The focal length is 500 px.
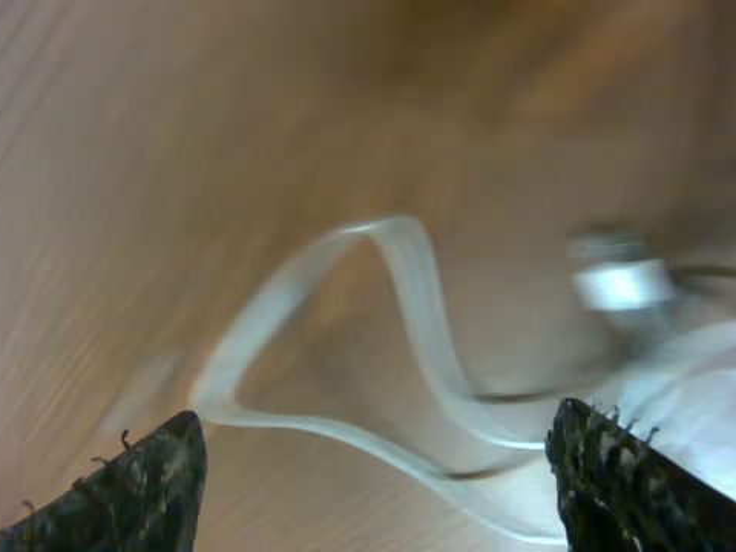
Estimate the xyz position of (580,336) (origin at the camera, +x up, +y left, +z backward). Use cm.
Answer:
(-2.2, -7.7, -18.0)

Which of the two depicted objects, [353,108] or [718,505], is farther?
[353,108]

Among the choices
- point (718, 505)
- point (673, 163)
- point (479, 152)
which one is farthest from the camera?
point (479, 152)

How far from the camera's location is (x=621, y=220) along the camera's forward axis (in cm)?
16.7

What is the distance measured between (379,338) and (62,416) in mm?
231

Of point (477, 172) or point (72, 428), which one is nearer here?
point (477, 172)

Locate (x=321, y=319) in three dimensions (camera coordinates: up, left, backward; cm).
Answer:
(-1.9, 2.1, -22.2)

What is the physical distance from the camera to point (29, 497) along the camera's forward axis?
347mm

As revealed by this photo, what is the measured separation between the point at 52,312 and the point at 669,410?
31.9 centimetres

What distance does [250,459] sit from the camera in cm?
25.6

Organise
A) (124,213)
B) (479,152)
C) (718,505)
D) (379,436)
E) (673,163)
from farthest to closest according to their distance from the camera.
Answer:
(124,213) > (379,436) > (479,152) > (673,163) > (718,505)

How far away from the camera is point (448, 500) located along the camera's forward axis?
0.21m

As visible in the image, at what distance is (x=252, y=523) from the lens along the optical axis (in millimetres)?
265

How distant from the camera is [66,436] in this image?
12.40 inches

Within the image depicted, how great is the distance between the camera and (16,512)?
0.36 meters

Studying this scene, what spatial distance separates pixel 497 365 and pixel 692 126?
104 mm

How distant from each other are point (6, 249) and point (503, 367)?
298mm

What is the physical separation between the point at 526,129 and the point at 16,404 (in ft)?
1.18

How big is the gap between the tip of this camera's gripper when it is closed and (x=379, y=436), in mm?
132

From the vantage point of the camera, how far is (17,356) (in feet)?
1.04

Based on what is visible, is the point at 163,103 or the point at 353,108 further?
the point at 163,103

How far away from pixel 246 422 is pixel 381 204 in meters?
0.13

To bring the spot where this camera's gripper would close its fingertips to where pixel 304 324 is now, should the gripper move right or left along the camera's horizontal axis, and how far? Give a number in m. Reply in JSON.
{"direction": "left", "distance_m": 0.028}

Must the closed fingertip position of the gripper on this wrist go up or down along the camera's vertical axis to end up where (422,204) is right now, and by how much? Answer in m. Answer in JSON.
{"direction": "up", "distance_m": 0.062}

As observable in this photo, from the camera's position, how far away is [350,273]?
21.2 cm

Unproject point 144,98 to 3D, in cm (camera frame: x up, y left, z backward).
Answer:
(8.5, 10.7, -23.7)

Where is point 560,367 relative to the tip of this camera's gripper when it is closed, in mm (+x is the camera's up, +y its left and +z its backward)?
(1, -72, -90)
